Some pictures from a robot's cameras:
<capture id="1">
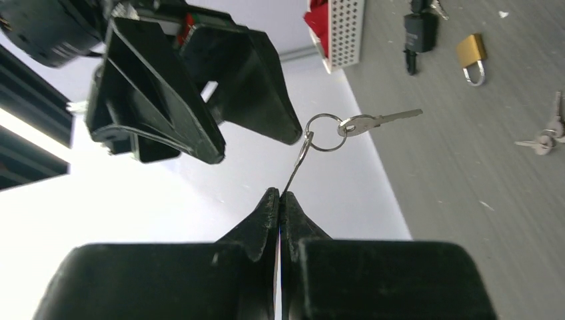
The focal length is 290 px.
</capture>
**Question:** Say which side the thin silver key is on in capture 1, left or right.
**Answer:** Right

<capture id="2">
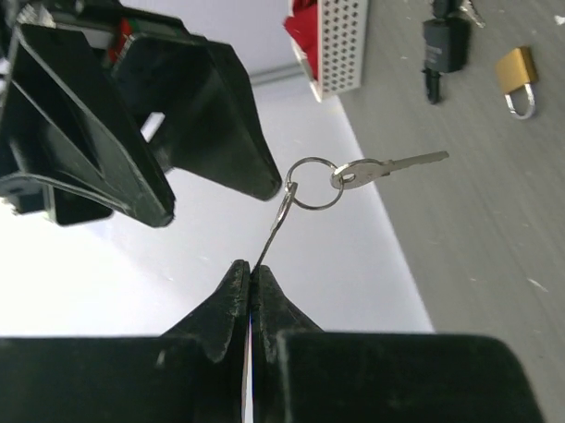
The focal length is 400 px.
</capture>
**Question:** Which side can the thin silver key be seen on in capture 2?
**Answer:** Right

